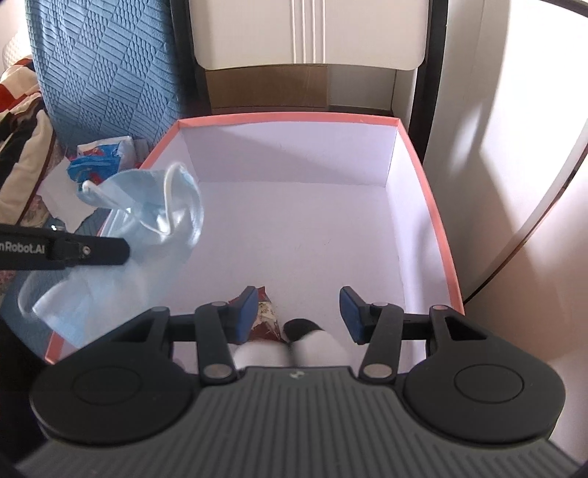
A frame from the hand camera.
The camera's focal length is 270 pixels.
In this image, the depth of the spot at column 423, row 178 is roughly 23.8 centimetres.
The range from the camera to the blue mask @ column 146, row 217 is 15.3 centimetres.
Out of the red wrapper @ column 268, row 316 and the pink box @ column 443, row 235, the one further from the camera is the red wrapper.
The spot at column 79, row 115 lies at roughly 35.4 centimetres from the camera.
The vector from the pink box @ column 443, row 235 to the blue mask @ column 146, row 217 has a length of 21.4 centimetres.
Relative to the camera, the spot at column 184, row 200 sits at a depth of 15.2 centimetres.
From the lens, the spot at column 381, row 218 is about 35.4 centimetres away.
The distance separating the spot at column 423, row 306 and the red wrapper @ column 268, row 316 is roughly 14.9 centimetres.
